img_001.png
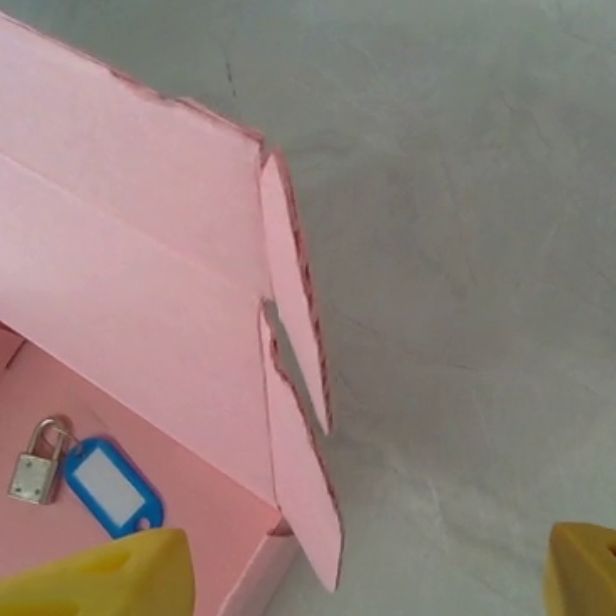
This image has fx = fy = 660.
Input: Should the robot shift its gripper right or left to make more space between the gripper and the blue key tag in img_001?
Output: right
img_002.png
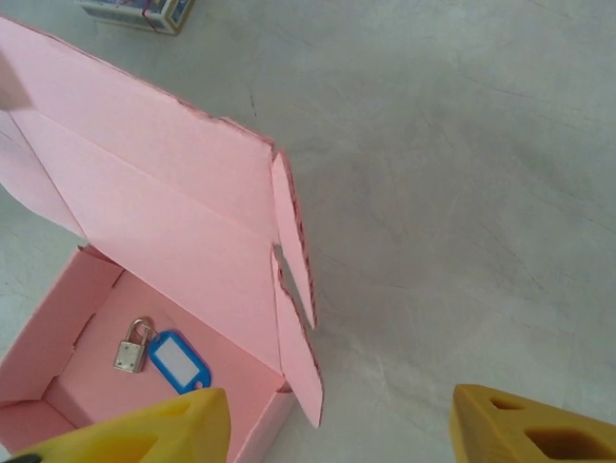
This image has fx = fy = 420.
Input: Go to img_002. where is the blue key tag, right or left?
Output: left
